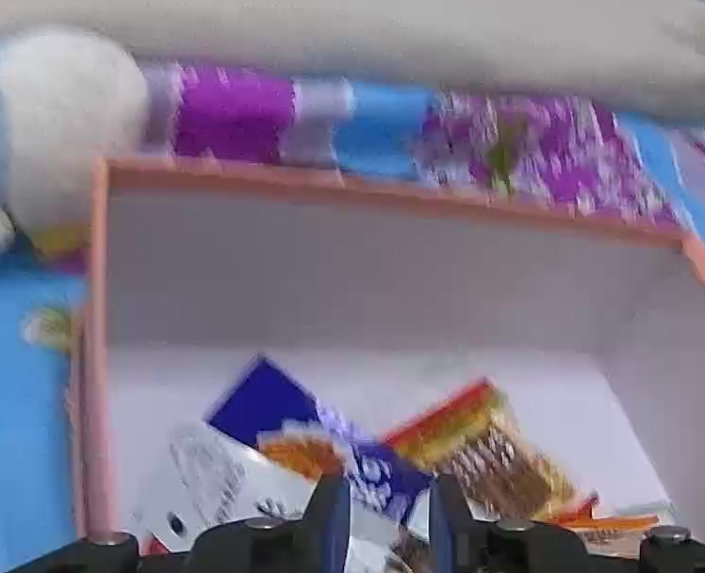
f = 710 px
**Question:** How far off is the point at (195, 304) from the point at (391, 366)? I need it in cm.
**Answer:** 12.3

**Question:** How far is the point at (405, 163) from where the picture was taken? I need it in cm.
**Answer:** 51.8

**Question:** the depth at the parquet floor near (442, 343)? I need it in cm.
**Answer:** not in this picture

**Question:** how far away is the pink box near (384, 197) from the camera in this shot
I need it in cm.
**Answer:** 31.0

